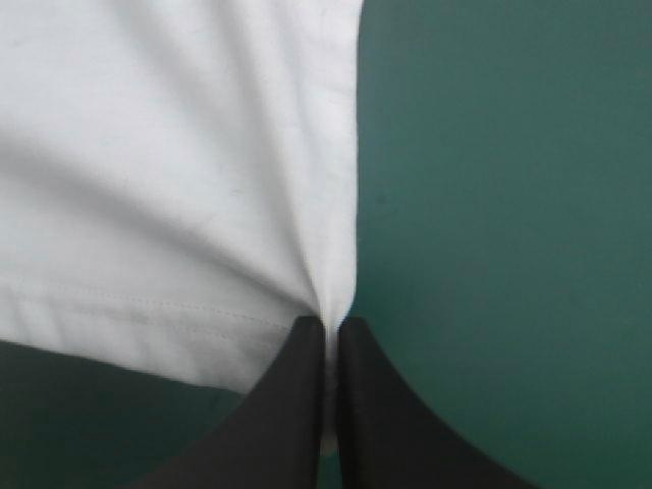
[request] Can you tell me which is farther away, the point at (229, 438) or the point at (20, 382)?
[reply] point at (20, 382)
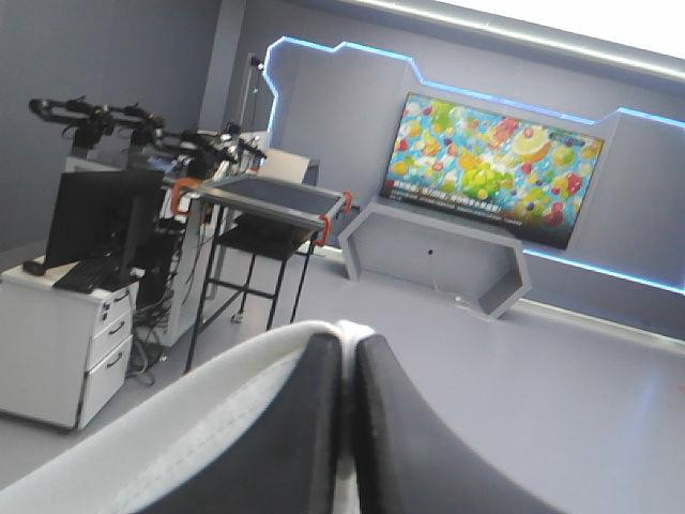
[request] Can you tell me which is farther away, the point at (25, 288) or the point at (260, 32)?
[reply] point at (260, 32)
